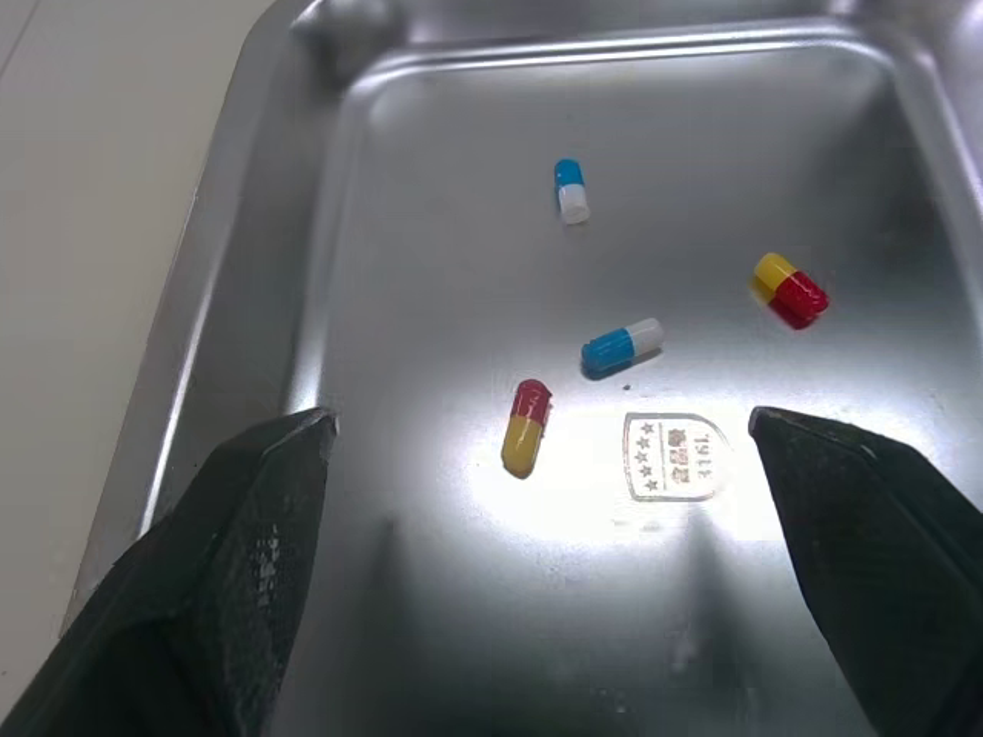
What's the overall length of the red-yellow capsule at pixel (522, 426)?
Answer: 2.2 cm
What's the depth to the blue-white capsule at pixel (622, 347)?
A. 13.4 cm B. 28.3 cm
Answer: A. 13.4 cm
